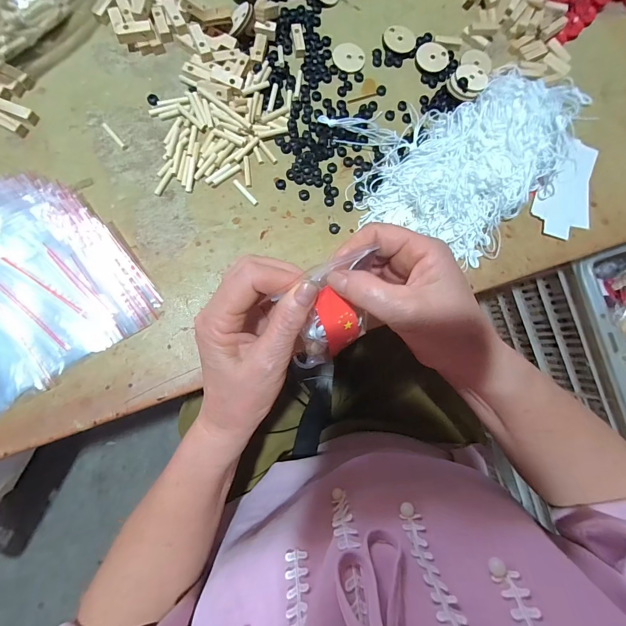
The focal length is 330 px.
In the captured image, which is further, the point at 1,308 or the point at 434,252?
the point at 1,308

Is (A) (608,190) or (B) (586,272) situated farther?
(B) (586,272)

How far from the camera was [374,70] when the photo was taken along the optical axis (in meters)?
0.355

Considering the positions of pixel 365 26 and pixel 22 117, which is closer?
pixel 22 117

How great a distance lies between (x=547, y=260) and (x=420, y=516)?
0.275m

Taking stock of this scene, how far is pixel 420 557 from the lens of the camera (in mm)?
217

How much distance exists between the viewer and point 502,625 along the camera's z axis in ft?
0.587

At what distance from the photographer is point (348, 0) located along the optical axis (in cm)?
36.3

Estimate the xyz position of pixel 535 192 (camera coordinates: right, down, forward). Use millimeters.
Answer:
(231, -125, 346)

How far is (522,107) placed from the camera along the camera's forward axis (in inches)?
12.09

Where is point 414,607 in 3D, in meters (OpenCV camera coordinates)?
(0.056, 0.163, 0.185)

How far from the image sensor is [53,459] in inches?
36.48

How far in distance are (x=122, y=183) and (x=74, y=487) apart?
3.418 ft

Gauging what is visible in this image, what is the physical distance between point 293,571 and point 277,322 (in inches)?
6.84

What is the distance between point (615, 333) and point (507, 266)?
0.223m

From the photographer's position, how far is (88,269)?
285mm

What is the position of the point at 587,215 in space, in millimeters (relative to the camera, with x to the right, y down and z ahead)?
(286, -102, 347)

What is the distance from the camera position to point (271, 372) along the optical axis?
0.211 metres

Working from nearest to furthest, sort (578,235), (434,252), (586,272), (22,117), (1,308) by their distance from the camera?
(434,252) < (1,308) < (22,117) < (578,235) < (586,272)

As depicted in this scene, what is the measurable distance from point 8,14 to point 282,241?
12.57 inches

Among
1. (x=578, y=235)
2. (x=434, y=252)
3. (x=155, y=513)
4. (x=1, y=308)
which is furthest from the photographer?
(x=578, y=235)

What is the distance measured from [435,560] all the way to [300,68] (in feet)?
1.451

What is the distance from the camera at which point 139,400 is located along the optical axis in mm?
288
